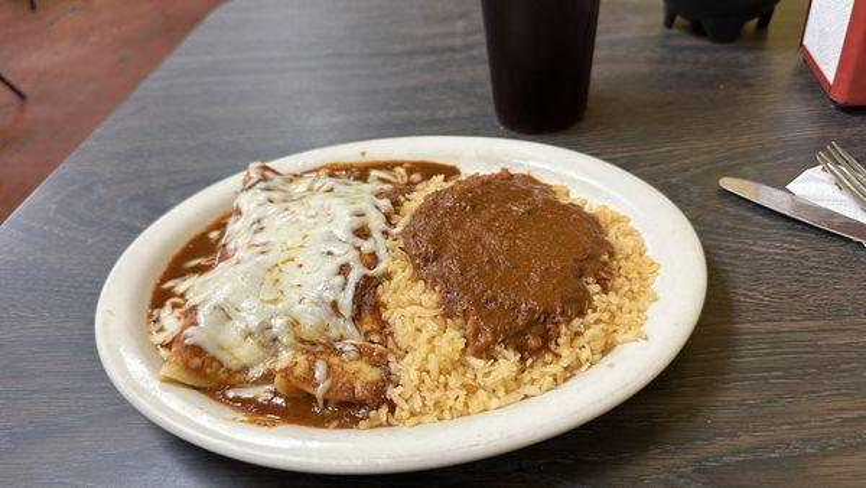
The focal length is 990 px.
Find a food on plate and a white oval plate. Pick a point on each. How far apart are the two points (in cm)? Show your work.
Food on plate: pixel (396, 295), depth ~ 51.5 cm
White oval plate: pixel (433, 436), depth ~ 42.7 cm
Difference in the image plane ~ 6.0 cm
Depth difference = 51.5 - 42.7 = 8.8 cm
Total distance = sqrt(difference in the image plane**2 + depth difference**2) = sqrt(6.0**2 + 8.8**2) = 10.7 cm
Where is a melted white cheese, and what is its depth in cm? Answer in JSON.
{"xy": [287, 267], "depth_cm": 51.8}
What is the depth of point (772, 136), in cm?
64.2
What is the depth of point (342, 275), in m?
0.515
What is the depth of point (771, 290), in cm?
51.0
